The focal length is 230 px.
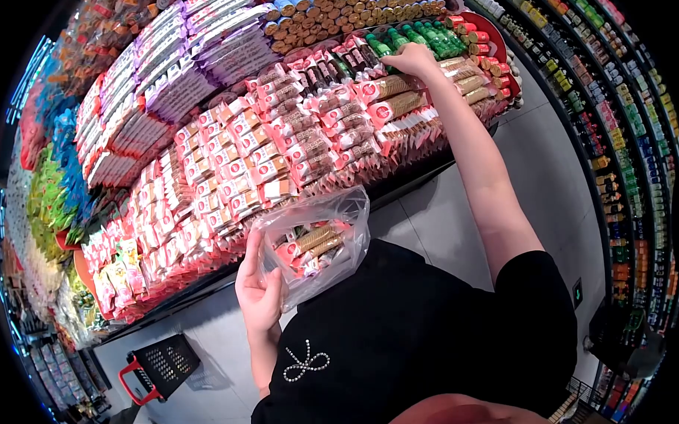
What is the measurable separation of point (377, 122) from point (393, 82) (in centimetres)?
8.3

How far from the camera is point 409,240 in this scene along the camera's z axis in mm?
1373

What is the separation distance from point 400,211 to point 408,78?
1.091 metres

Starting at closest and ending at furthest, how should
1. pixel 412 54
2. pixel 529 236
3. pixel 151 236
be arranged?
pixel 529 236
pixel 412 54
pixel 151 236

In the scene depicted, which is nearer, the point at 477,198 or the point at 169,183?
the point at 477,198

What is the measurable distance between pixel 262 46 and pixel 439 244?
1396 mm

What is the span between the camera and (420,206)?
1.396m

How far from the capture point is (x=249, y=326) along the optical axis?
0.260m

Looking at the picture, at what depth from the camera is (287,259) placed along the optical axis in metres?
0.454

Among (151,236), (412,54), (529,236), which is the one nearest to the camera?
(529,236)

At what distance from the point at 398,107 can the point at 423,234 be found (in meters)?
1.139

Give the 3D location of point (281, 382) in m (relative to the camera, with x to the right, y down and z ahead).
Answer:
(-0.067, 0.193, 0.200)

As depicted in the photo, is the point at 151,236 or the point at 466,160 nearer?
the point at 466,160

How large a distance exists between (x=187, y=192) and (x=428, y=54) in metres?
0.494

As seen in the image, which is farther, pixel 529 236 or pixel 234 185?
pixel 234 185

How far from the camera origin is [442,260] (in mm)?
1338

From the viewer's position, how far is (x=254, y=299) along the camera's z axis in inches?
9.83

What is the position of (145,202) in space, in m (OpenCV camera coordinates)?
(-0.414, -0.025, 0.354)

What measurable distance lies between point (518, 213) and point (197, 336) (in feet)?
6.769

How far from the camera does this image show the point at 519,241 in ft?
0.647

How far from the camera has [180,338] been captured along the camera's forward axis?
52.39 inches

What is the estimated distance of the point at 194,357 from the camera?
135.2cm

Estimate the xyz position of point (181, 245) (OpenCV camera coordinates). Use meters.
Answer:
(-0.311, 0.062, 0.366)
